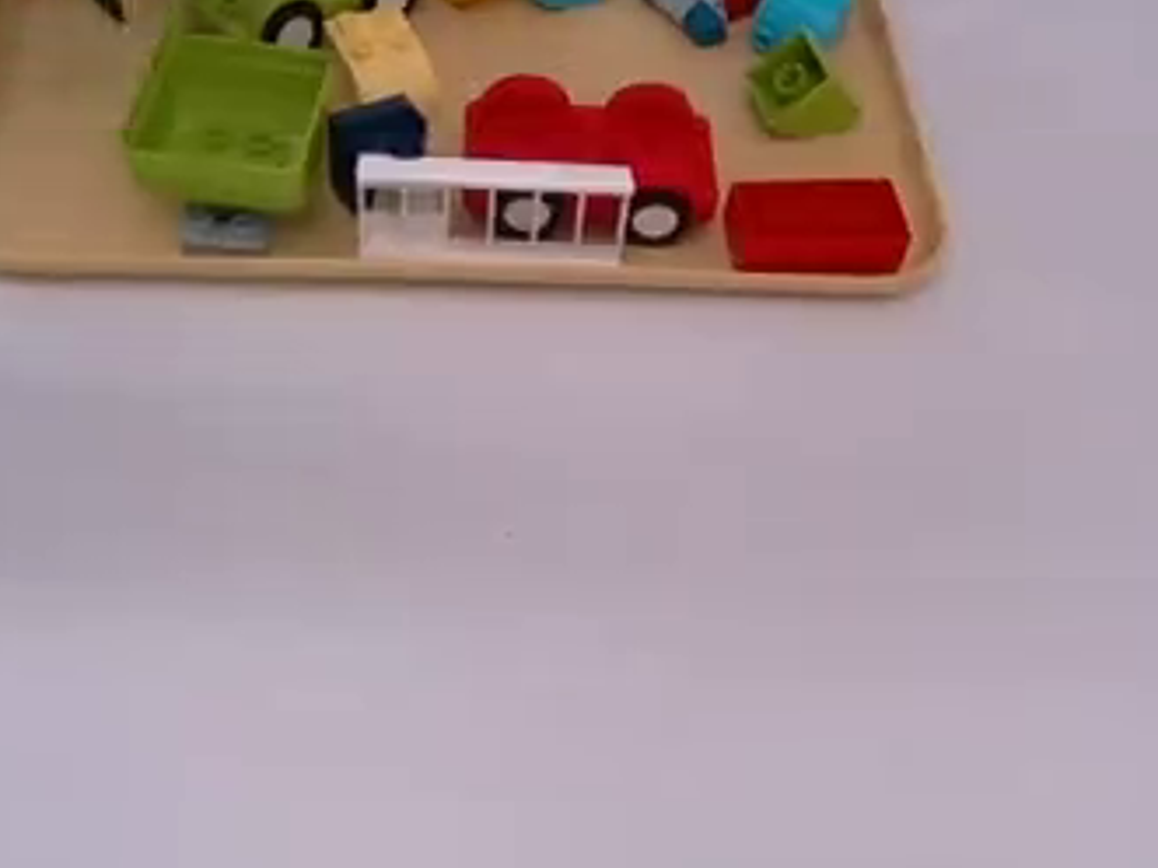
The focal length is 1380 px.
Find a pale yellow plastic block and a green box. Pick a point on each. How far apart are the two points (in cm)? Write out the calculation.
Pale yellow plastic block: pixel (386, 61), depth ≈ 53.7 cm
Green box: pixel (232, 113), depth ≈ 50.0 cm
Offset in the image plane ≈ 5.9 cm
Depth offset = 53.7 − 50.0 = 3.7 cm
Straight-line distance = √(offset in the image plane² + depth offset²) = √(5.9² + 3.7²) = 7.0 cm
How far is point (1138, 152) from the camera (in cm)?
59.3
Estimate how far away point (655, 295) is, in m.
0.513
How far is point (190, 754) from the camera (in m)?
0.395
